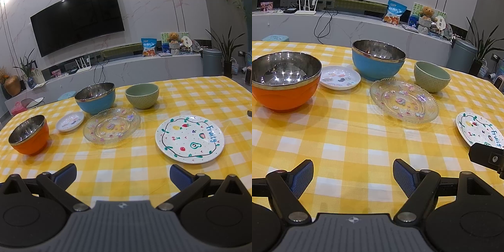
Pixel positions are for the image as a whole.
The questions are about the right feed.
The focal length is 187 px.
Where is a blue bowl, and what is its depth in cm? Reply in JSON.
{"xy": [378, 59], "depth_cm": 35.6}
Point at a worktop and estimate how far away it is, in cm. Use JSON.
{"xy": [352, 132], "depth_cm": 28.4}
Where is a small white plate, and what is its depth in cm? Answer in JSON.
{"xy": [340, 76], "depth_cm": 40.6}
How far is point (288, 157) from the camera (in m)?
0.230
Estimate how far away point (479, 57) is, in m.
1.625
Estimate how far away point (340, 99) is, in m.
0.344
